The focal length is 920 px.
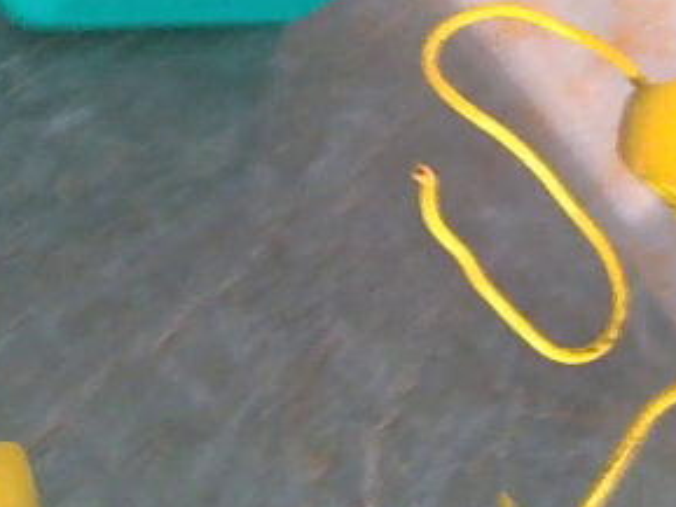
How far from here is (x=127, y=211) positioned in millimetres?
366

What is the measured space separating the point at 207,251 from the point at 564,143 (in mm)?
393

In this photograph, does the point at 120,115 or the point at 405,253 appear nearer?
the point at 120,115

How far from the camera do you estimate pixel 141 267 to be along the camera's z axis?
355mm

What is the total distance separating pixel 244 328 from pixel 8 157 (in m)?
0.11

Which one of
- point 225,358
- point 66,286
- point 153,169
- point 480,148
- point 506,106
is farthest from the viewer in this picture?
point 506,106

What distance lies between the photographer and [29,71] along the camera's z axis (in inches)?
14.75

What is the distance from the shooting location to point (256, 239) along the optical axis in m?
0.40

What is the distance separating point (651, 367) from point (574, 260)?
0.262 ft

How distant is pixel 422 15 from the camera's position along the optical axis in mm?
646

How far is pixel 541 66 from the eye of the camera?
687 mm

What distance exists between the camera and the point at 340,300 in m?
0.41

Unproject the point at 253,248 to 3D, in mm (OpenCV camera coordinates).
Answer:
(-35, -3, 397)

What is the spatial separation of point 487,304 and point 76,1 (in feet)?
0.82

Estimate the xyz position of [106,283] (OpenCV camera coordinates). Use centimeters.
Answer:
(-8.1, 1.0, 34.0)

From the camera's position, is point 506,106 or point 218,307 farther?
point 506,106

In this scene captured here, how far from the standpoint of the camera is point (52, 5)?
364 millimetres
